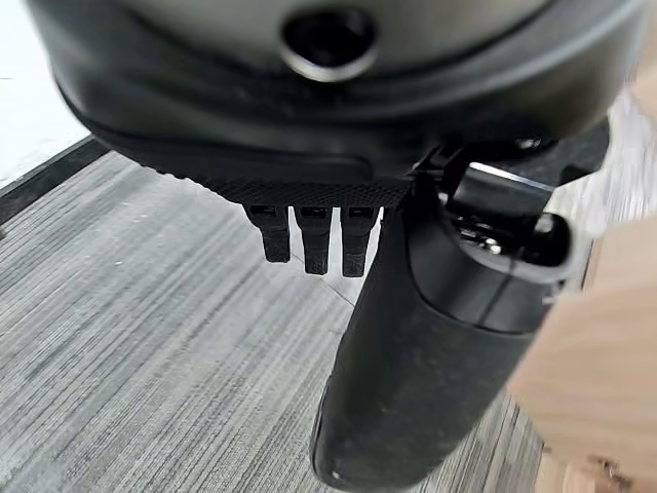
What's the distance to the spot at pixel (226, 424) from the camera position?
52.8cm

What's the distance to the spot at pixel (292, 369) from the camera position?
59.4cm

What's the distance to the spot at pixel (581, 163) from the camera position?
6.0cm

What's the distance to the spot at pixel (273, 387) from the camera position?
57.2cm

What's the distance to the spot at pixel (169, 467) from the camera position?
48.4cm

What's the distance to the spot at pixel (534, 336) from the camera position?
5.8cm

